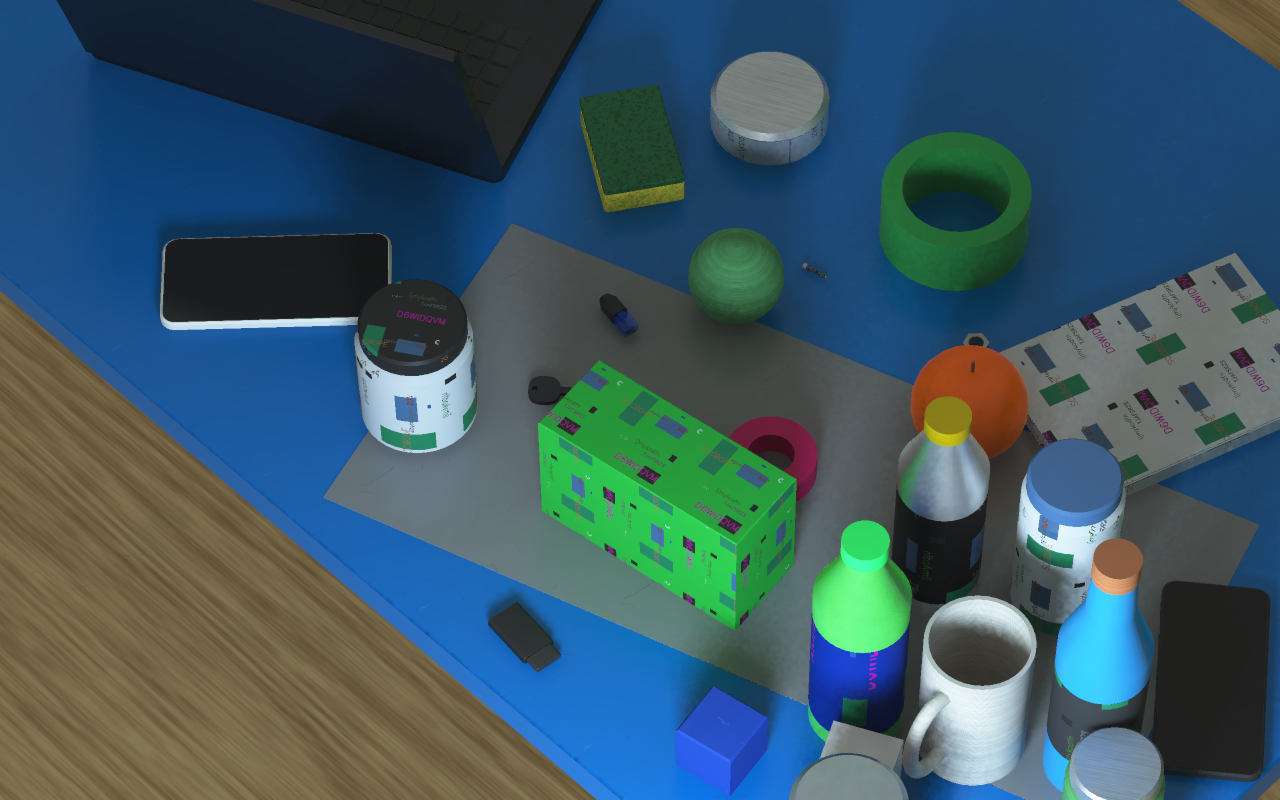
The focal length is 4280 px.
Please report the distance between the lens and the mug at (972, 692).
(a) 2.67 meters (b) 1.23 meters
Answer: (a)
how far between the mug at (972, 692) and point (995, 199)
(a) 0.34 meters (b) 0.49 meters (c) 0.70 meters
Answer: (b)
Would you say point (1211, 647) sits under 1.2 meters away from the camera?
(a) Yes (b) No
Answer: (b)
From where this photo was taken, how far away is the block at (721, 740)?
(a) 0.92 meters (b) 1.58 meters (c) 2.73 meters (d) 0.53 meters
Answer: (c)
